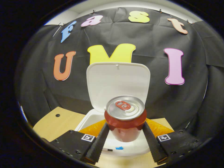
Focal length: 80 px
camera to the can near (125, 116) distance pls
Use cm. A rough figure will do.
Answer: Around 9 cm
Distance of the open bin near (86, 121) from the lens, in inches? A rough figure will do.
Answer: Around 8 in
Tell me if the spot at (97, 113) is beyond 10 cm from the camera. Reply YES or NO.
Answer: YES
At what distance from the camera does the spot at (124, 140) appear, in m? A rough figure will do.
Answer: Around 0.12 m
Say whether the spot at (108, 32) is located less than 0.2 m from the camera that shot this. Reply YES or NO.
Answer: NO
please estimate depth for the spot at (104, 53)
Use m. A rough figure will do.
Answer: Around 0.48 m
